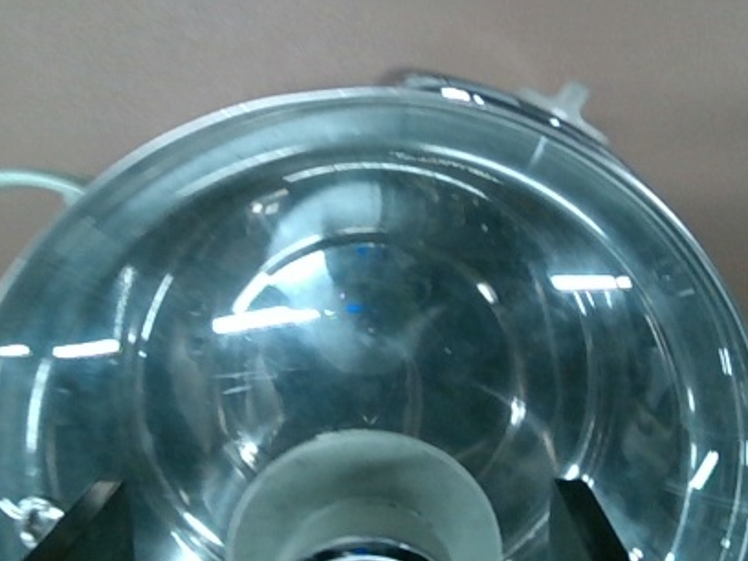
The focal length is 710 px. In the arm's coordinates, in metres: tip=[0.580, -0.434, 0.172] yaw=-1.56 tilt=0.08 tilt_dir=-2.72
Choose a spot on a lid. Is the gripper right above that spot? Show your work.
Lid: at (428, 263)
Where the gripper would land: (343, 470)
Gap right in the picture ~ 0.030 m
Gap up in the picture ~ 0.030 m
Picture right, in the arm's axes = (cos(yaw), sin(yaw)) = (cos(-1.56), sin(-1.56)) = (0.011, -1.000)
Picture up, in the arm's axes = (-sin(yaw), cos(yaw)) = (1.000, 0.011)
Move = gap right * picture right + gap up * picture up = 0.030 * (0.011, -1.000) + 0.030 * (1.000, 0.011) = (0.030, -0.030) m
New position = tip + move = (0.580, -0.434) + (0.030, -0.030) = (0.610, -0.464) m
Distance to move = sqrt(0.030**2 + (-0.030)**2) = 0.042 m
Lined up (within 0.02 m)? 0.042 >= 0.02, so no
